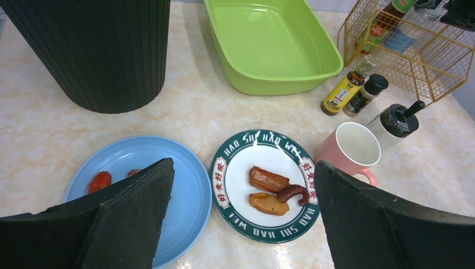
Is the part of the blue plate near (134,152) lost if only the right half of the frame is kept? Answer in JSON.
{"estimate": "yes"}

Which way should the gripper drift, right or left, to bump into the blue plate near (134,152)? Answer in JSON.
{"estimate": "left"}

